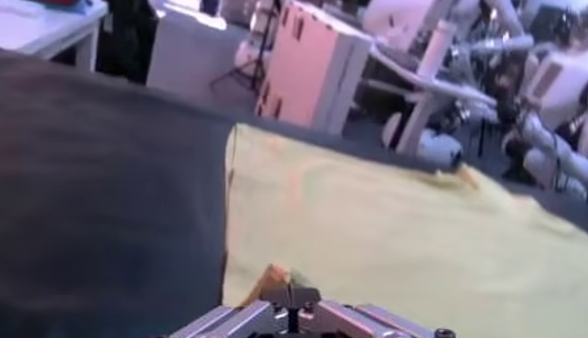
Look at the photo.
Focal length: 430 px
[INFO] distance from pixel (570, 115) to the T-shirt at (415, 237) (cm): 187
[INFO] far object pixel (206, 5) vs the T-shirt at (415, 237): pixel (206, 5)
[INFO] Distance (pixel (519, 112), pixel (553, 174)) (cm): 45
[INFO] depth order pixel (570, 115) vs pixel (351, 77) - farther: pixel (570, 115)
[INFO] which farther pixel (486, 42) or pixel (553, 174): pixel (486, 42)
[INFO] pixel (519, 112) depth from viewpoint (cm): 177
[INFO] distance from camera to pixel (245, 89) (cm): 359
